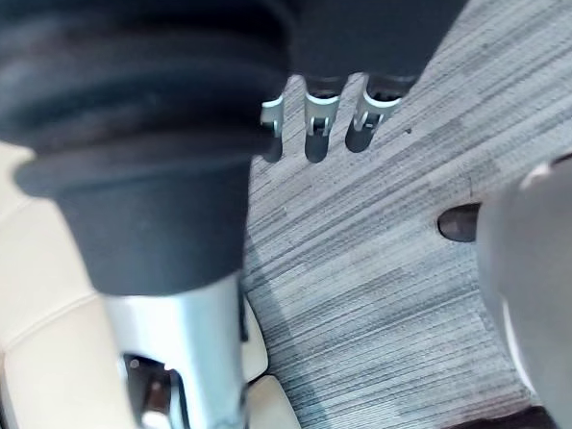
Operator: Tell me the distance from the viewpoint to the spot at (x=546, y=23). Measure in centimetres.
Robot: 51.5 cm from the camera.
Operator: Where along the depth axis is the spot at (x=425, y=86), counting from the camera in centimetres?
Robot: 58.2 cm, roughly.
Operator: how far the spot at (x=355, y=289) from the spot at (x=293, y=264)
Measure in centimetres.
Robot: 14.2 cm or so.
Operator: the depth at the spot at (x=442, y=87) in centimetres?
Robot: It's about 56.9 cm away.
